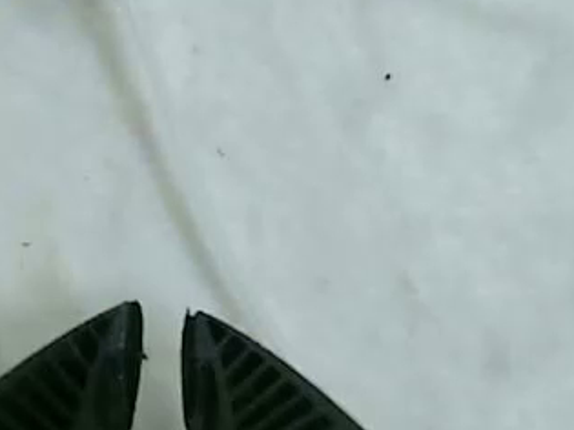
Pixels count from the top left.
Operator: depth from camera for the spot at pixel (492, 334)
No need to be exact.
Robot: 0.16 m
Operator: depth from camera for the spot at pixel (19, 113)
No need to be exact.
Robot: 0.16 m
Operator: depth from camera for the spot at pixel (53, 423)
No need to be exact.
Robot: 0.11 m
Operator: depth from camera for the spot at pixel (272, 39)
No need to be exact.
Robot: 0.16 m
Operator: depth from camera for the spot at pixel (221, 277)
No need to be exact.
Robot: 0.16 m
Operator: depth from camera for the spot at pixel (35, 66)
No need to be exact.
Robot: 0.16 m
